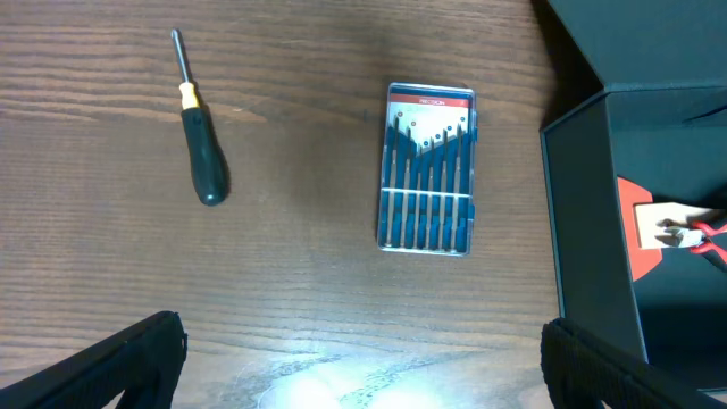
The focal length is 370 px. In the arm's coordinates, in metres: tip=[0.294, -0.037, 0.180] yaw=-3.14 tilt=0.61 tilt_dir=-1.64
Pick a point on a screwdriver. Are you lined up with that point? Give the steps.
Screwdriver: at (210, 182)
Going straight down, the gripper lands at: (352, 285)
Error right in the image ≈ -0.106 m
Error up in the image ≈ 0.075 m
Image right, in the arm's axes = (cos(yaw), sin(yaw)) = (cos(-3.14), sin(-3.14)) = (-1.000, -0.002)
Image up, in the arm's axes = (-sin(yaw), cos(yaw)) = (0.002, -1.000)
Move = error right · image right + error up · image up = -0.106 · (-1.000, -0.002) + 0.075 · (0.002, -1.000) = (0.106, -0.075) m
Goal = tip + move = (0.294, -0.037) + (0.106, -0.075) = (0.400, -0.112) m
Length of the move = √(0.106² + (-0.075)²) = 0.130 m
Lined up (within 0.02 m)? 0.130 ≥ 0.02, so no
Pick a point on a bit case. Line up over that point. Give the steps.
Bit case: at (429, 132)
Going straight down, the gripper lands at: (352, 285)
Error right in the image ≈ 0.060 m
Error up in the image ≈ 0.121 m
Image right, in the arm's axes = (cos(yaw), sin(yaw)) = (cos(-3.14), sin(-3.14)) = (-1.000, -0.002)
Image up, in the arm's axes = (-sin(yaw), cos(yaw)) = (0.002, -1.000)
Move = error right · image right + error up · image up = 0.060 · (-1.000, -0.002) + 0.121 · (0.002, -1.000) = (-0.060, -0.121) m
Goal = tip + move = (0.294, -0.037) + (-0.060, -0.121) = (0.234, -0.158) m
Length of the move = √((-0.060)² + (-0.121)²) = 0.135 m
Lined up already (within 0.02 m)? 0.135 ≥ 0.02, so no
